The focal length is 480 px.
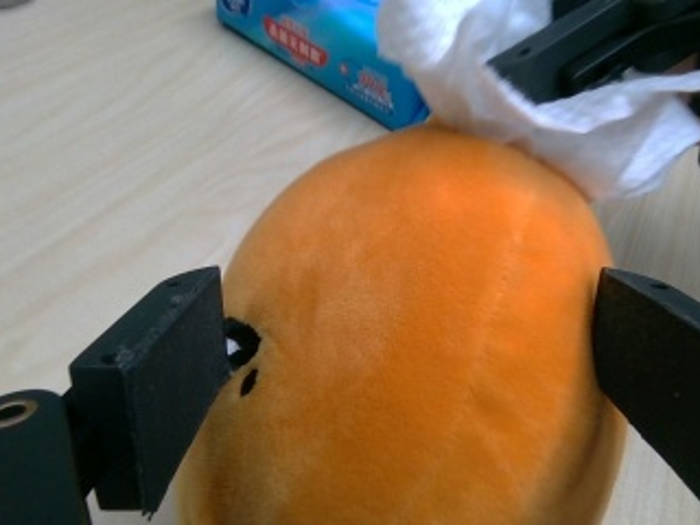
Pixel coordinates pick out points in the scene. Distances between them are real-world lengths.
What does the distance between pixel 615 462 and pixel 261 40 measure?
0.329 m

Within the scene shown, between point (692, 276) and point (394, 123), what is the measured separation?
0.188 m

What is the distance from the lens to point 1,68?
0.298 meters

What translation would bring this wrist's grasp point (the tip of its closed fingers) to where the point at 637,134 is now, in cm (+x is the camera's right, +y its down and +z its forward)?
(5.7, -3.9, 0.0)

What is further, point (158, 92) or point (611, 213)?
point (158, 92)

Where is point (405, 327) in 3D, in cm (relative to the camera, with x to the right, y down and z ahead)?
(1.2, 1.4, 10.1)

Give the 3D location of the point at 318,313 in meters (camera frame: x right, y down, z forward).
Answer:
(-0.007, 0.012, 0.110)

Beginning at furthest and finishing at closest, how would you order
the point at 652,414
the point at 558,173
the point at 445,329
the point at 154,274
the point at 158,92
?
the point at 158,92 → the point at 154,274 → the point at 558,173 → the point at 445,329 → the point at 652,414

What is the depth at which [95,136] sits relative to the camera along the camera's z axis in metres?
0.268

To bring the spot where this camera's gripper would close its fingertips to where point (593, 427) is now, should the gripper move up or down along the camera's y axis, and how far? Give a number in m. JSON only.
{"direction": "down", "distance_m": 0.024}

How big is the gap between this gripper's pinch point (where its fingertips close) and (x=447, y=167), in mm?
32

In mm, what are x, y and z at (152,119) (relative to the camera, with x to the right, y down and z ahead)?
(-116, -84, 283)

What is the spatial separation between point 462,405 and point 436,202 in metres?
0.045

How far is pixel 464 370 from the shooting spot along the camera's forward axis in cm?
9.7

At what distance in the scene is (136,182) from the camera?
249mm

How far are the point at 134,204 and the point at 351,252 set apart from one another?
0.168 m

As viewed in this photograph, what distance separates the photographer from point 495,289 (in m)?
0.102

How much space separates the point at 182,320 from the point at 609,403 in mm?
82

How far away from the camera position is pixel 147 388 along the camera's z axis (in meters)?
0.067

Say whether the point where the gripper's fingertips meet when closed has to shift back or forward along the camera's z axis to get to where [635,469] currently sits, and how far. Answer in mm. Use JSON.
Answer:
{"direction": "forward", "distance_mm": 66}

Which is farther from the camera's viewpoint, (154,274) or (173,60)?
(173,60)

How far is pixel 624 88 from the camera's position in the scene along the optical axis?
11.0 centimetres

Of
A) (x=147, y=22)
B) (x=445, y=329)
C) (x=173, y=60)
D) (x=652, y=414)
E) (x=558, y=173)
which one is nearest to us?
(x=652, y=414)

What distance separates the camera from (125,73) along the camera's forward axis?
0.310 metres

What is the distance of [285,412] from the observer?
0.089 meters

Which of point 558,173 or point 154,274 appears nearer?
point 558,173

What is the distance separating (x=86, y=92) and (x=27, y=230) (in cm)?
11.4
